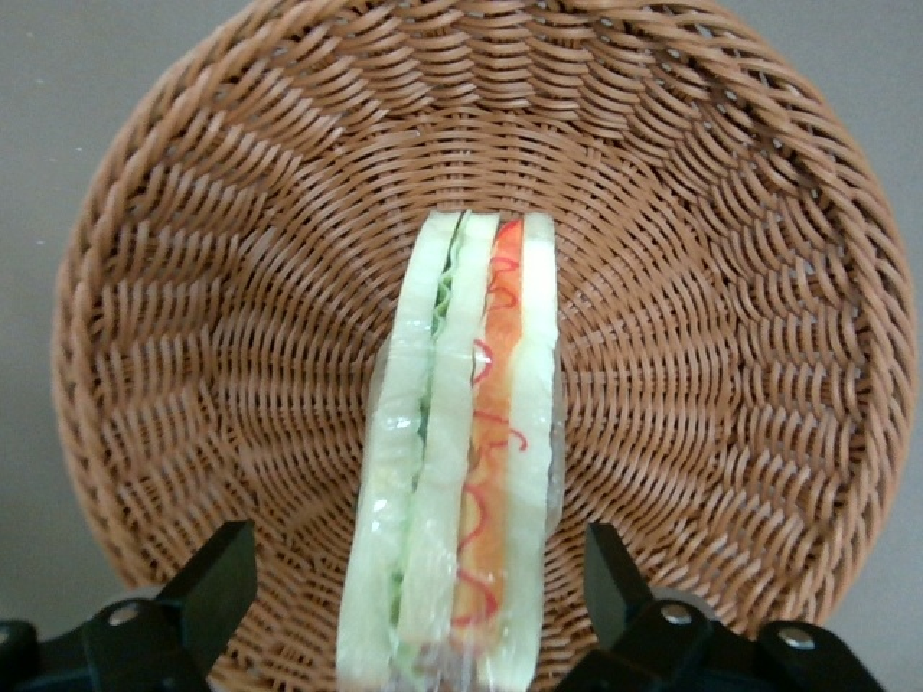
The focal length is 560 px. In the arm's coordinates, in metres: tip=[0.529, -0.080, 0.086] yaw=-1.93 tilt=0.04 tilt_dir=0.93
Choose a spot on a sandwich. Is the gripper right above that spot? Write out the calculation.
Sandwich: at (459, 462)
Where the gripper would land: (423, 532)
Offset right in the picture ≈ 0.011 m
Offset up in the picture ≈ 0.027 m
Picture right, in the arm's axes = (cos(yaw), sin(yaw)) = (cos(-1.93), sin(-1.93)) = (-0.352, -0.936)
Picture up, in the arm's axes = (-sin(yaw), cos(yaw)) = (0.936, -0.352)
Move = offset right × picture right + offset up × picture up = 0.011 × (-0.352, -0.936) + 0.027 × (0.936, -0.352) = (0.021, -0.020) m
Goal = tip + move = (0.529, -0.080) + (0.021, -0.020) = (0.550, -0.100) m
Length of the move = √(0.021² + (-0.020)²) = 0.029 m
Lined up (within 0.02 m)? 0.029 ≥ 0.02, so no
